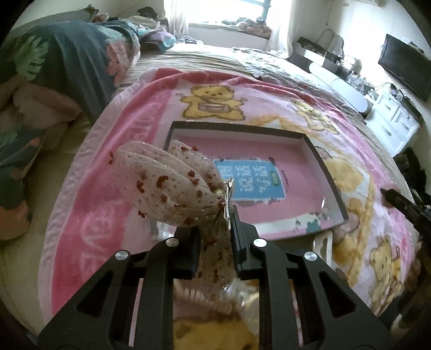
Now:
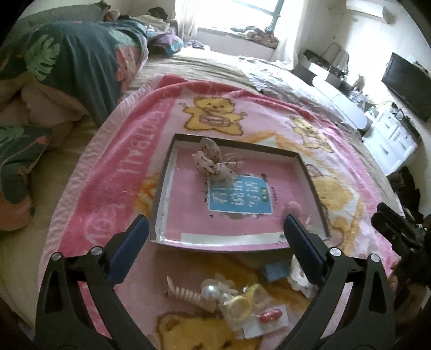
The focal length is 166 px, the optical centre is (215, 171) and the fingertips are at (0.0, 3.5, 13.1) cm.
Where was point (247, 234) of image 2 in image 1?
[261, 222]
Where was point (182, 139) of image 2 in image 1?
[181, 127]
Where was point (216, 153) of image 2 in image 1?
[219, 139]
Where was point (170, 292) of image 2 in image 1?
[178, 295]
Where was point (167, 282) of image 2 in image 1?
[174, 284]
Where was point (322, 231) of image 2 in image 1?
[339, 214]
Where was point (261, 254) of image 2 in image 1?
[279, 243]
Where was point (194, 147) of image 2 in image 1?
[194, 134]
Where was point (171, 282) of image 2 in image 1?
[178, 283]
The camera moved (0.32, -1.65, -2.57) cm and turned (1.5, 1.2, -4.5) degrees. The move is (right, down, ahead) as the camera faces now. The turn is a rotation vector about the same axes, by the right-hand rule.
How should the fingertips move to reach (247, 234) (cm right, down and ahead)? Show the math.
Same point in image 1: (261, 222)
Lens distortion: small
Corrected for the turn = (261, 222) rotated by (-1.5, -1.2, 4.5) degrees = (253, 230)
Shift in x = 253 - 247 = 6 px, too small to triangulate
Depth: about 25.5 cm
Right of the camera: about 5.4 cm
Down from the camera: about 10.3 cm
From the fingertips = (right, down, depth) - fingertips = (5.4, 10.3, 25.5) - (0.0, 3.5, 13.1) = (5.4, 6.8, 12.4) cm
Between the fingers? no
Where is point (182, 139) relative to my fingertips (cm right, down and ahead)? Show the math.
Same point in image 1: (181, 127)
Lens distortion: too large to triangulate
Depth: about 33.8 cm
Right of the camera: about -6.8 cm
Down from the camera: about -6.7 cm
From the fingertips = (right, down, depth) - fingertips = (-6.8, -6.7, 33.8) - (0.0, 3.5, 13.1) = (-6.8, -10.2, 20.7) cm
Between the fingers? no
